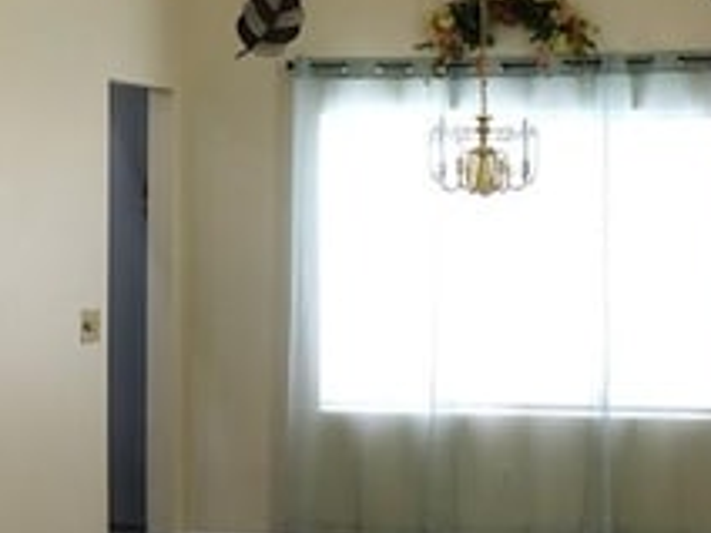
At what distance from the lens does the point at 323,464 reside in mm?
5882

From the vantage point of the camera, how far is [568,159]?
551cm

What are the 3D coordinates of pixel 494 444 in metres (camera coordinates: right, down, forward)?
(0.62, 0.79, 5.72)

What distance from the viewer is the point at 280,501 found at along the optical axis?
5.95 m

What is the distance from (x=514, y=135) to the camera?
542 centimetres

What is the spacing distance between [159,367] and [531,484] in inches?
69.5

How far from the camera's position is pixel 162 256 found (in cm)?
591

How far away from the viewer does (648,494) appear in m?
5.61

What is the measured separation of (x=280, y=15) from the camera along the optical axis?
5790 mm

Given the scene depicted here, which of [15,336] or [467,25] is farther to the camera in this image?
[467,25]

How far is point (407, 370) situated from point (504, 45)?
152 centimetres

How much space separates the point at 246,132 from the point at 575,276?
164 centimetres

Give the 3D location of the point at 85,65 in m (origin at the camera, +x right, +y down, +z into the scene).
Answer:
(-1.04, -0.78, 4.95)

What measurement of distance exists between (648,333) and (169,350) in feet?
7.10

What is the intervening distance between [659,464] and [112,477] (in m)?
2.60

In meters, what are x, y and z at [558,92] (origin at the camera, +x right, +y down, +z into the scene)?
(0.89, -0.76, 5.49)

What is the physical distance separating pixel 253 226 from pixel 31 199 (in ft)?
4.96

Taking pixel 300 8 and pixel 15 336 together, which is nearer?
pixel 15 336

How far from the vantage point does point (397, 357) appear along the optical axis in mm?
5773

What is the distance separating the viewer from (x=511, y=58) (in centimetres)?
556

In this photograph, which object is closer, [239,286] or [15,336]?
[15,336]
